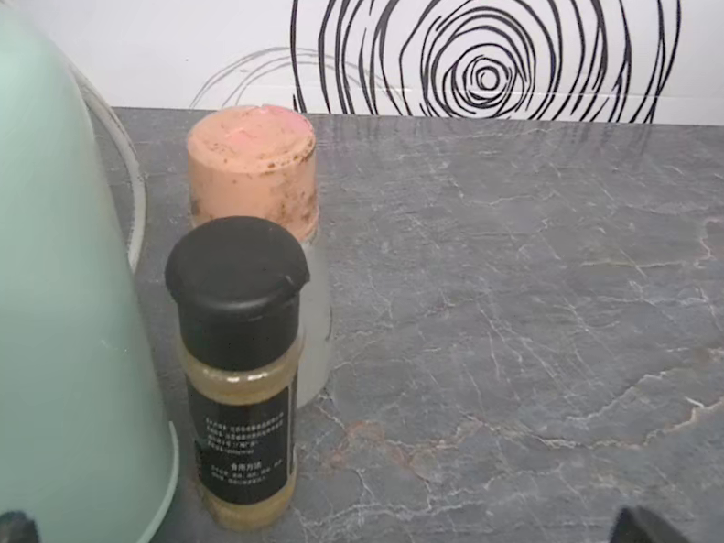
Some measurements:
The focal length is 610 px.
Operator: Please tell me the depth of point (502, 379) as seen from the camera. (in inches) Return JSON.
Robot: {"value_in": 11.5}
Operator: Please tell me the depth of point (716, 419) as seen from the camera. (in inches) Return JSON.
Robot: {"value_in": 11.2}
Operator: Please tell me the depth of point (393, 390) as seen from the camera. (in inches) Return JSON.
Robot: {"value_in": 11.2}
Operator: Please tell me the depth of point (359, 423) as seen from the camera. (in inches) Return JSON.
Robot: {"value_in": 10.7}
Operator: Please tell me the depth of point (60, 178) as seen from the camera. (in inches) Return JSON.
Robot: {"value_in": 5.5}
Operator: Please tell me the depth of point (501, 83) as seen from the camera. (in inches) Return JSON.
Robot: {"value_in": 20.1}
